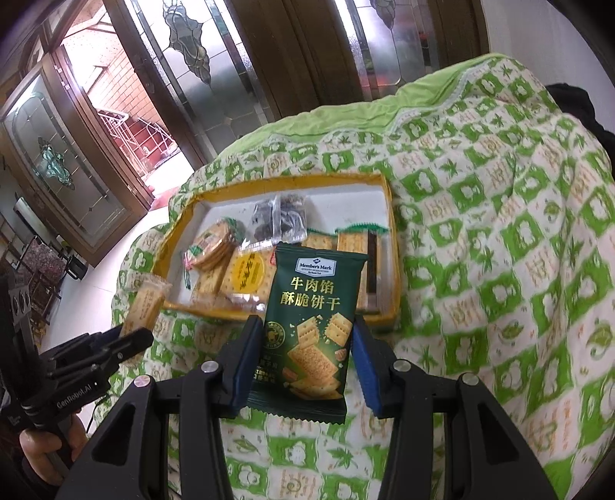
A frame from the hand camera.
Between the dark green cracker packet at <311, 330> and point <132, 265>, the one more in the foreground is the dark green cracker packet at <311, 330>.
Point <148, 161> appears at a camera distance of 287.0 centimetres.
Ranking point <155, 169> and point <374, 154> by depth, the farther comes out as point <155, 169>.
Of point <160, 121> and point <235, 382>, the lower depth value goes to point <235, 382>.
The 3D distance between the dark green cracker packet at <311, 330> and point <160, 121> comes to 447.1 centimetres.
